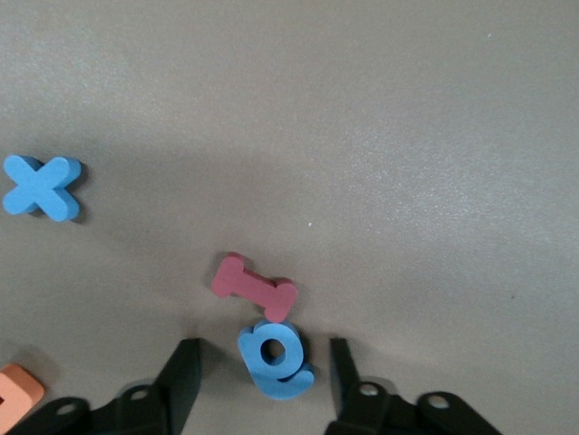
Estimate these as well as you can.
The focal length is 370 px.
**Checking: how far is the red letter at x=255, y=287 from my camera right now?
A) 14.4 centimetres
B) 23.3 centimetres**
A)

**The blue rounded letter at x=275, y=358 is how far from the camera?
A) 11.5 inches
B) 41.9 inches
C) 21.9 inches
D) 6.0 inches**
D)

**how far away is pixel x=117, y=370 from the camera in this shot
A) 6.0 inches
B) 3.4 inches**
A)

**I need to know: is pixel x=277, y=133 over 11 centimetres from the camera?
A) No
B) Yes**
B)

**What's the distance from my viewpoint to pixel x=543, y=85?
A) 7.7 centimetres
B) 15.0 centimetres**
B)

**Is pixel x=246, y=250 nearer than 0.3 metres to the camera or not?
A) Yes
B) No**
A)

